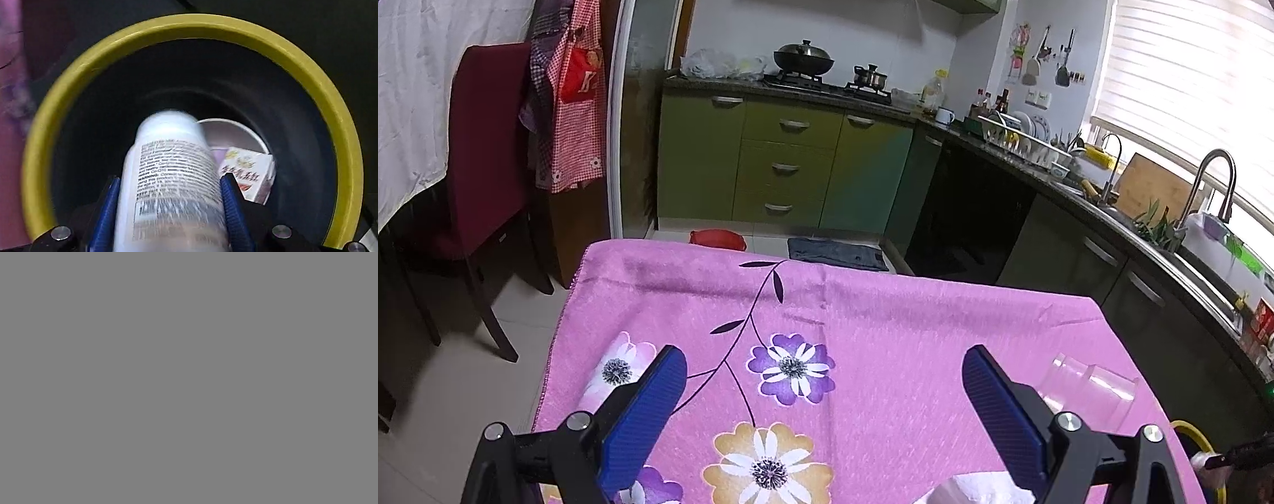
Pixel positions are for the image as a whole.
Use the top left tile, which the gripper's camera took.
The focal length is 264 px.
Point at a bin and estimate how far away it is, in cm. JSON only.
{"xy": [33, 179], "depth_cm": 16.8}
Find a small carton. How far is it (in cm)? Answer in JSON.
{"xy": [249, 177], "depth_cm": 25.2}
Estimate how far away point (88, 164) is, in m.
0.22
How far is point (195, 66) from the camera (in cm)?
21.8
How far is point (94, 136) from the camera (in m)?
0.22
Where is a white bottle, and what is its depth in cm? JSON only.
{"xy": [172, 200], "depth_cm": 9.2}
